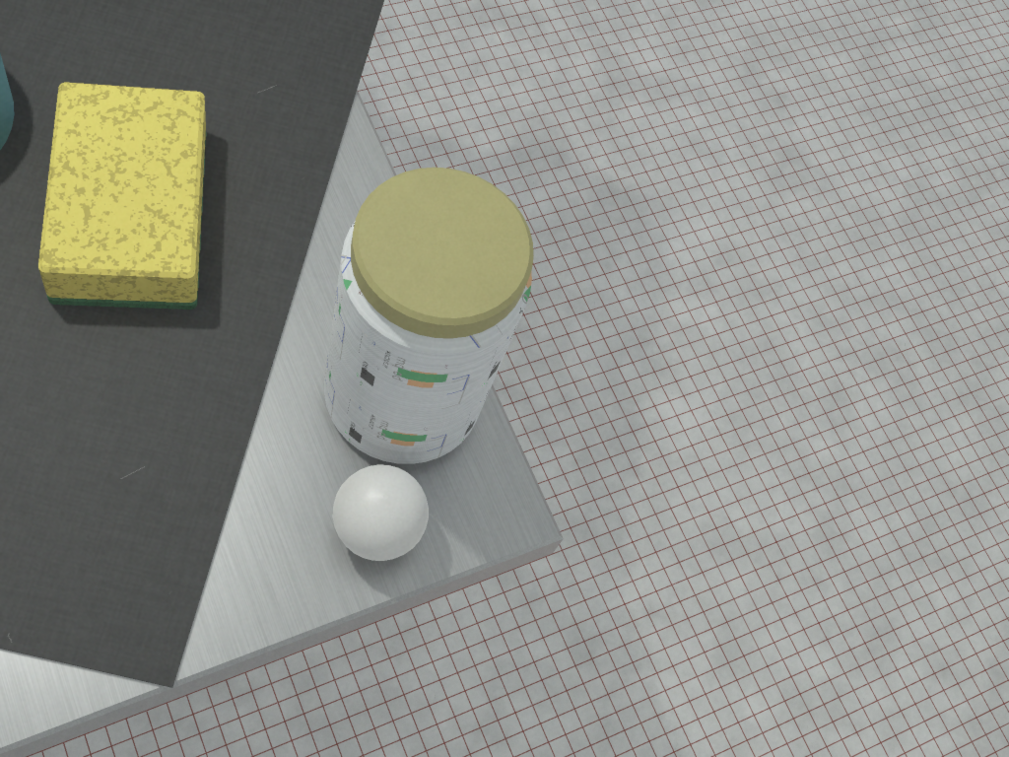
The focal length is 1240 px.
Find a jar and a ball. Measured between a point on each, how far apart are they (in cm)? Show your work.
Jar: at (425, 311), depth: about 46.1 cm
Ball: at (380, 513), depth: about 53.4 cm
Difference in the image plane: about 8.6 cm
Depth difference = 53.4 - 46.1 = 7.3 cm
Distance = sqrt(difference in the image plane^2 + depth difference^2) = sqrt(8.6^2 + 7.3^2) = 11.3 cm
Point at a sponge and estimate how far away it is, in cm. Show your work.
Pixel: (124, 197)
Edges: (116, 305), (128, 87)
Size in the image = sqrt((128 - 116)^2 + (305 - 87)^2) = 218 px
Real size: about 11.0 cm
Depth = focal length * real size / size in the image = 1240 * 11.0 / 218 = 62.6 cm
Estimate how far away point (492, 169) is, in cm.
167.1
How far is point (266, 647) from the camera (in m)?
0.543
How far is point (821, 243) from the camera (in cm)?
172.2
